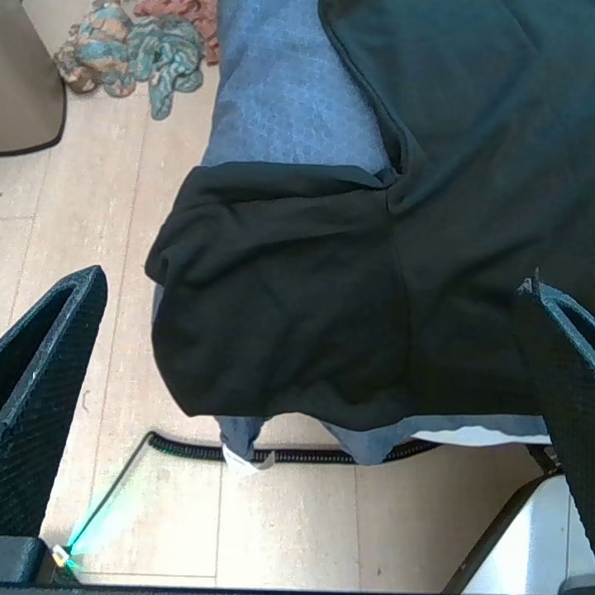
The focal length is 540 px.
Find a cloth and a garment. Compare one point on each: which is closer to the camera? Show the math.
Cloth: pixel (121, 52), depth: about 122.0 cm
Garment: pixel (587, 118), depth: about 28.3 cm
Comparison: 28.3 < 122.0
Closer to the camera: garment
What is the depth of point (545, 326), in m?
0.111
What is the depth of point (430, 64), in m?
0.304
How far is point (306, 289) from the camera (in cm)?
31.5
